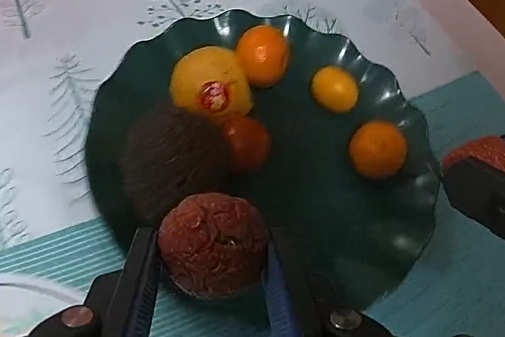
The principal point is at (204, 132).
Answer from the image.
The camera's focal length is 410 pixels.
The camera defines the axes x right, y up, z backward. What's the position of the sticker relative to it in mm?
(4, 31, -244)

